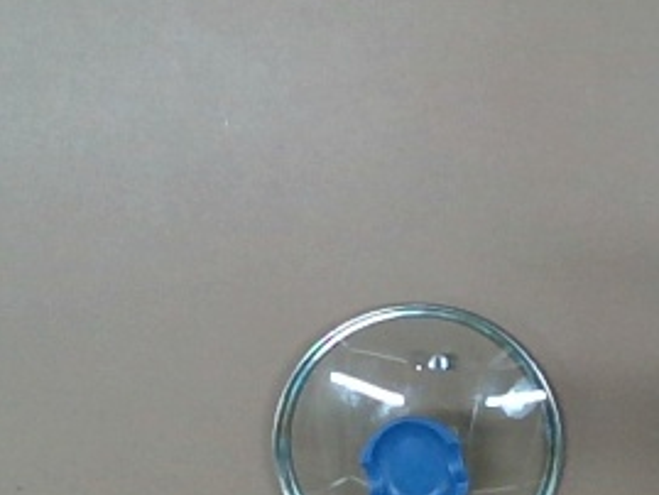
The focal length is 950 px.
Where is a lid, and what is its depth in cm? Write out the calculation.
Position in the image: (420, 432)
Endpoints: (275, 443), (562, 443)
Size in pixels = 562 − 275 = 287 px
Physical size ≈ 17.2 cm
Distance = focal length × physical size ÷ size in pixels = 950 × 17.2 ÷ 287 = 56.9 cm
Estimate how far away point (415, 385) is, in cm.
57.0
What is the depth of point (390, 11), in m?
0.551
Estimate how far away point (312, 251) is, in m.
0.563
